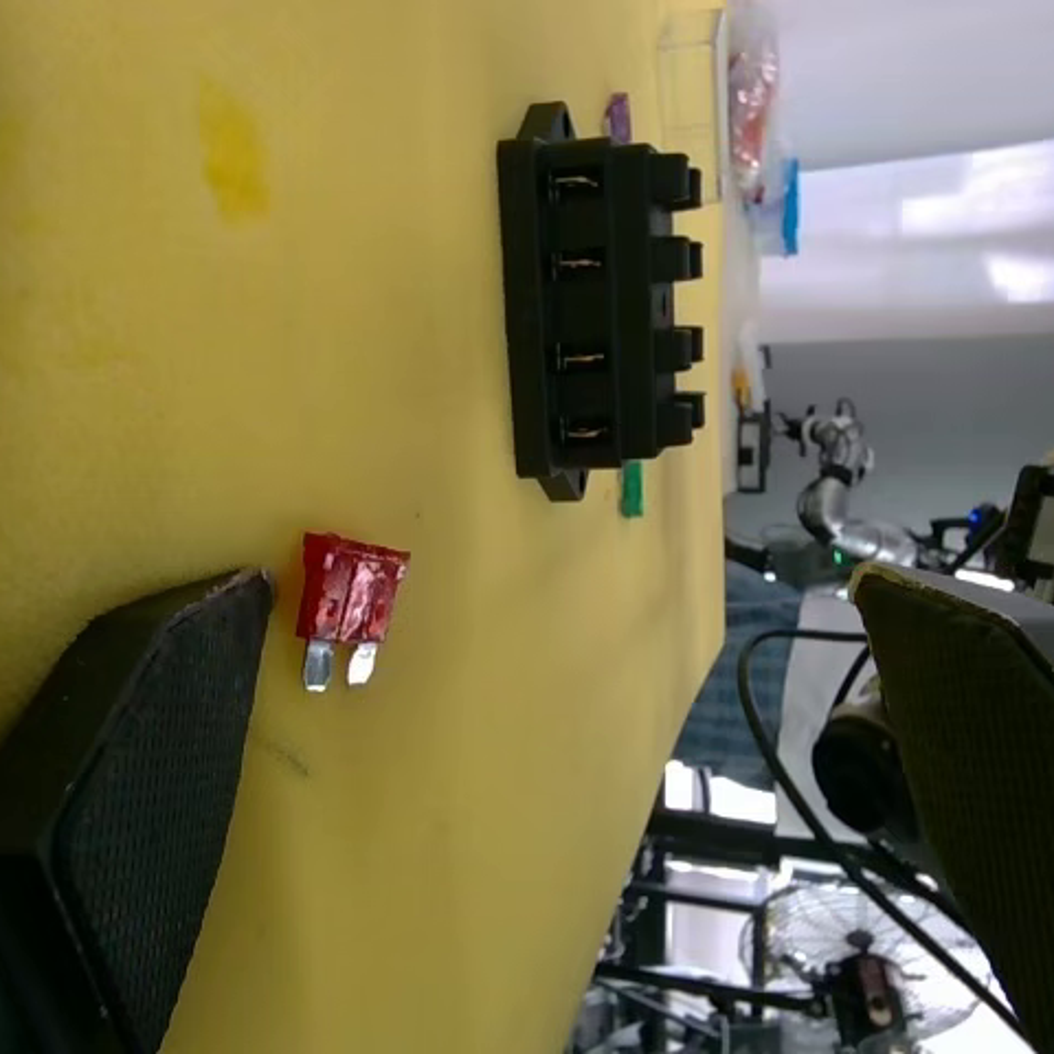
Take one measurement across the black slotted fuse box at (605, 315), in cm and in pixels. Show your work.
Real span ≈ 6.3 cm
Endpoints: (597, 139), (612, 468)
Span in the image = √((612 − 597)² + (468 − 139)²) = 329 px
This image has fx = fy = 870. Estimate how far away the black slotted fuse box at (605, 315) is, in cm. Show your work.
Depth = focal length × real span ÷ span in the image = 870 × 6.3 ÷ 329 = 16.7 cm
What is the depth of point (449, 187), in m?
0.14
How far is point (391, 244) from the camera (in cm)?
12.3
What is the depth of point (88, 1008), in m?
0.06
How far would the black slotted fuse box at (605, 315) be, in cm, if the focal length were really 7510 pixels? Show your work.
Depth = focal length × real span ÷ span in the image = 7510 × 6.3 ÷ 329 = 143.8 cm
